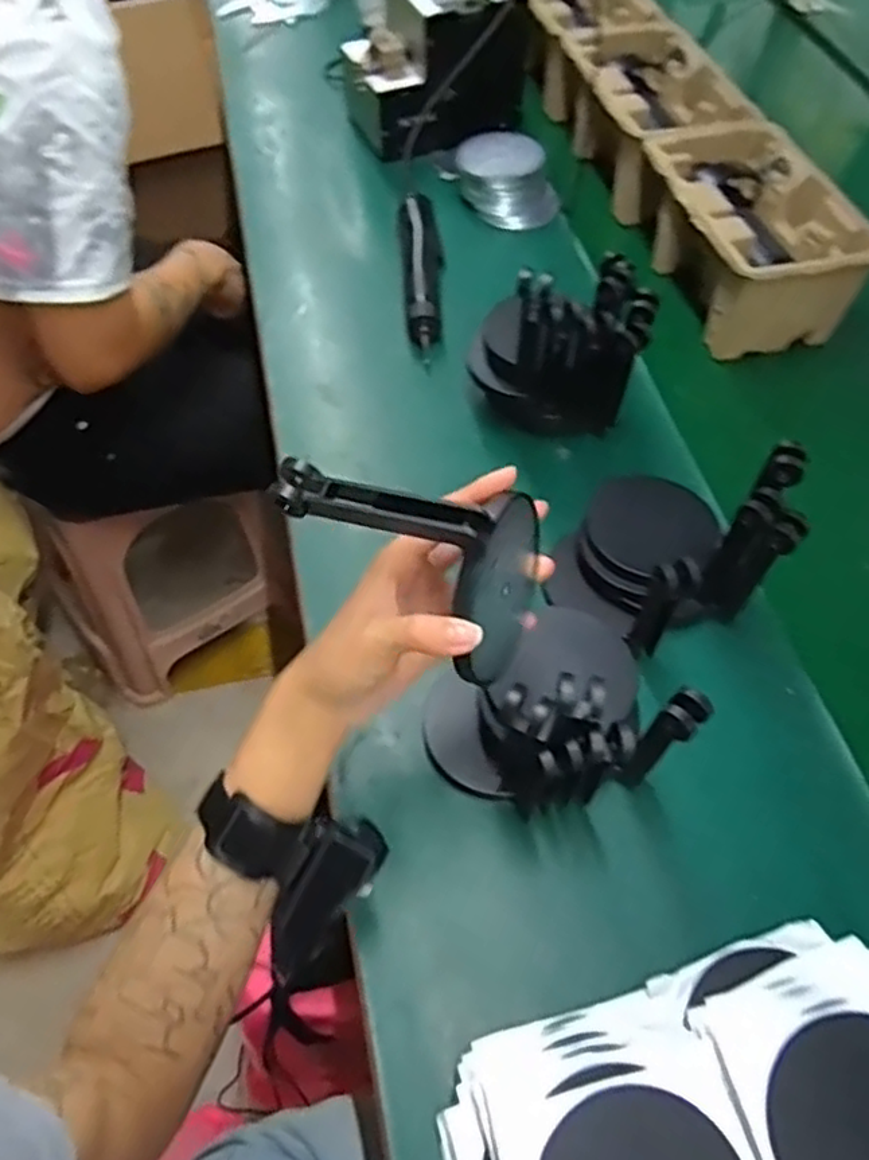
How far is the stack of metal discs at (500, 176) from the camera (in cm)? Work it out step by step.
Opposite edges: (459, 191), (555, 191)
True size parallel to the image plane ≈ 10.6 cm
Size in pixels = 555 - 459 = 96 px
Focal length ≈ 810 px
Distance = focal length * true size / size in pixels = 810 * 10.6 / 96 = 89.4 cm
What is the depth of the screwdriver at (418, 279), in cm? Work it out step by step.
Opposite edges: (415, 192), (428, 364)
True size parallel to the image plane ≈ 17.1 cm
Size in pixels = sqrt((428 - 415)^2 + (364 - 192)^2) = 172 px
Distance = focal length * true size / size in pixels = 810 * 17.1 / 172 = 80.5 cm
